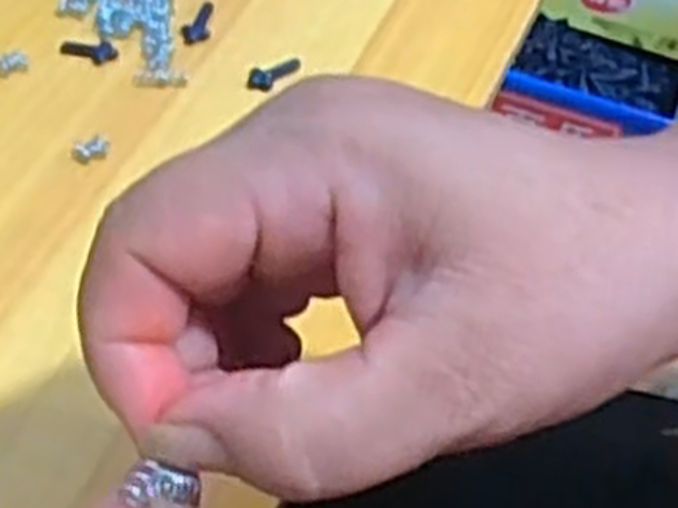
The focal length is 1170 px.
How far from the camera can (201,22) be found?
413 millimetres

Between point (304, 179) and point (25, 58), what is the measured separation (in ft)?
0.743

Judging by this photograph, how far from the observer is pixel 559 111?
2.953ft

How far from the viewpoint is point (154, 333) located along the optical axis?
0.206m

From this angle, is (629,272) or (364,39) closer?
(629,272)

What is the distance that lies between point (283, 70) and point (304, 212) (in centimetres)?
21.4

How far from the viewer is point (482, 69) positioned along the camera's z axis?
427mm

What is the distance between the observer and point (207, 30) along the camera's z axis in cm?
41.3

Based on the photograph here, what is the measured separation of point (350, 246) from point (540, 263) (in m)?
0.032

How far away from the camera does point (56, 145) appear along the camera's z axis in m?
0.373

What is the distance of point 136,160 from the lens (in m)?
0.374

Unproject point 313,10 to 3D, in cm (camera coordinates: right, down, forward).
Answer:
(-0.9, -9.0, 42.8)

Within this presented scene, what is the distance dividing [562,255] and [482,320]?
0.018 meters

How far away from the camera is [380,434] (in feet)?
0.631

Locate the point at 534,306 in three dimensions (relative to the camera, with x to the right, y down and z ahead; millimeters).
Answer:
(32, 9, 195)

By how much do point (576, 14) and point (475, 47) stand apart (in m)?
0.729

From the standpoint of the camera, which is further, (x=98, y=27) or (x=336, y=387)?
(x=98, y=27)

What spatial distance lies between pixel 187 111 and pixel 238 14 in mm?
53

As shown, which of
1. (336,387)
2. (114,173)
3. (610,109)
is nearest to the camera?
(336,387)

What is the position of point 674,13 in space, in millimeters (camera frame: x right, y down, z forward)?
(304, -220, 1088)

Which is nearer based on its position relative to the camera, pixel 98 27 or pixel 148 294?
pixel 148 294

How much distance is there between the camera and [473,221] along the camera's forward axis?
196 millimetres

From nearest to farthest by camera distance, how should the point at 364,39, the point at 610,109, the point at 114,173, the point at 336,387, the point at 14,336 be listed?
the point at 336,387, the point at 14,336, the point at 114,173, the point at 364,39, the point at 610,109
